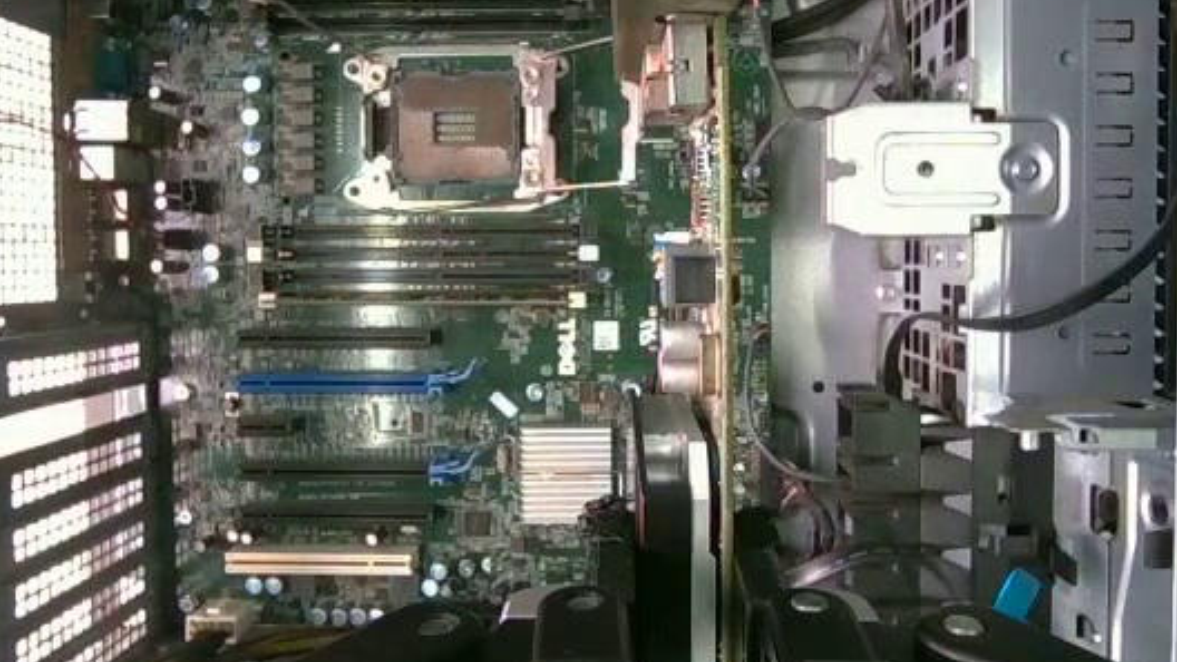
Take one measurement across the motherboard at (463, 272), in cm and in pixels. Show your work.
Actual span: about 28.2 cm
Endpoints: (156, 285), (766, 260)
Apparent span = sqrt((766 - 156)^2 + (285 - 260)^2) = 611 px
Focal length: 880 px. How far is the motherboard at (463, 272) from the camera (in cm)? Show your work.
Depth = focal length * actual span / apparent span = 880 * 28.2 / 611 = 40.6 cm
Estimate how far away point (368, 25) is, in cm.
39.9
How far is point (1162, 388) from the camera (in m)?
0.320
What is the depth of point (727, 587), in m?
0.136
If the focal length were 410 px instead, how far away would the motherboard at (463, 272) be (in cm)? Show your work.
Depth = focal length * actual span / apparent span = 410 * 28.2 / 611 = 18.9 cm
